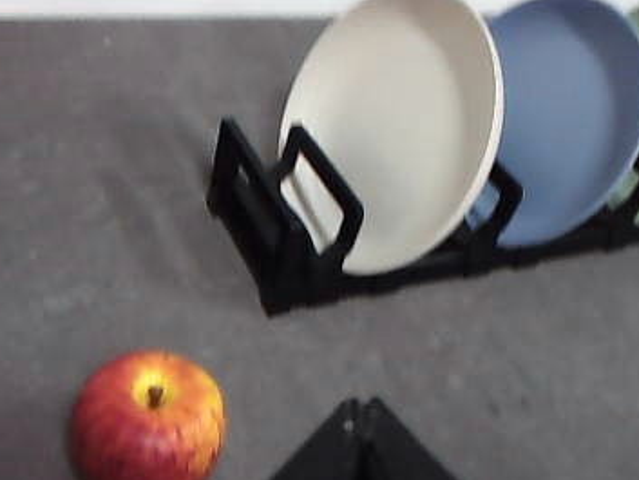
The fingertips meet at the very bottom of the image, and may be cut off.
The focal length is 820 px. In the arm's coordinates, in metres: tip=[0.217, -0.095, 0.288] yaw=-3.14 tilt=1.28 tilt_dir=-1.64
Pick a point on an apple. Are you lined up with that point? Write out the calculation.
Apple: pixel (149, 426)
Going straight down, the gripper lands: below the picture
Error right in the picture: about -0.051 m
Error up in the picture: about 0.173 m
Picture right, in the arm's axes = (cos(yaw), sin(yaw)) = (cos(-3.14), sin(-3.14)) = (-1.000, -0.002)
Picture up, in the arm's axes = (-sin(yaw), cos(yaw)) = (0.002, -1.000)
Move = error right * picture right + error up * picture up = -0.051 * (-1.000, -0.002) + 0.173 * (0.002, -1.000) = (0.051, -0.173) m
New position = tip + move = (0.217, -0.095) + (0.051, -0.173) = (0.268, -0.268) m
Length of the move = sqrt(0.051^2 + (-0.173)^2) = 0.180 m
Lined up (within 0.02 m)? 0.180 >= 0.02, so no
